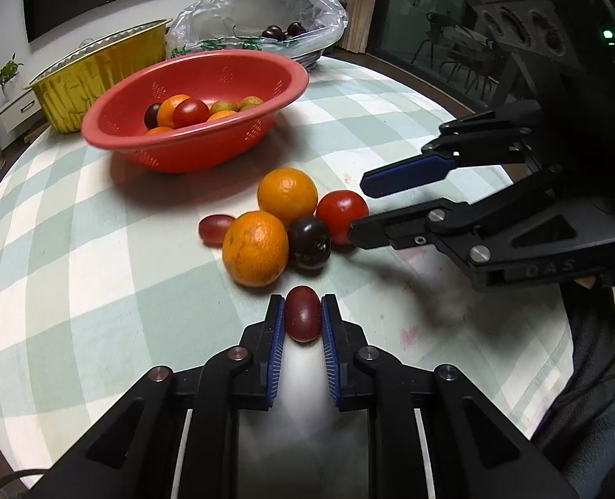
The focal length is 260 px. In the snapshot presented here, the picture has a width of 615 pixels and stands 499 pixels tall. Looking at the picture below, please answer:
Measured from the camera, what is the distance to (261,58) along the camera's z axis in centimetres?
21.0

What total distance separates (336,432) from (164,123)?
25.1 centimetres

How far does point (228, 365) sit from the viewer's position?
74 millimetres

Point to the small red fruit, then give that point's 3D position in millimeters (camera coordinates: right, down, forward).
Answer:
[303, 314], at (-2, 29, 116)

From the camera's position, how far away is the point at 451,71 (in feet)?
5.74

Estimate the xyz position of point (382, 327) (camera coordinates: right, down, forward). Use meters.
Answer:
(0.041, 0.042, 0.133)

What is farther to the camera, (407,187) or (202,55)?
(202,55)

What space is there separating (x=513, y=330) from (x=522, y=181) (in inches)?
4.63

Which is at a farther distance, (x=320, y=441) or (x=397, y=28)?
(x=397, y=28)

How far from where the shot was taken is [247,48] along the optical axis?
24.1 centimetres

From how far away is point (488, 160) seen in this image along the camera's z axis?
0.12 metres

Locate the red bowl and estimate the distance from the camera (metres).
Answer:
[268,67], 0.210 metres

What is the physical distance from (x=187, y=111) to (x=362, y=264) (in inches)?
6.74

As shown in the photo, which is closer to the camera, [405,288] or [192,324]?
[192,324]

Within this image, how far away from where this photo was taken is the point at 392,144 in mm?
233

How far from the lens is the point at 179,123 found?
16.7cm

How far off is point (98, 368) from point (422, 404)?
0.15 m

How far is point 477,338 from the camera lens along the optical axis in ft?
0.43

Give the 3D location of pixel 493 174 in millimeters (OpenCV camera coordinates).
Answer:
(216, -84, 236)
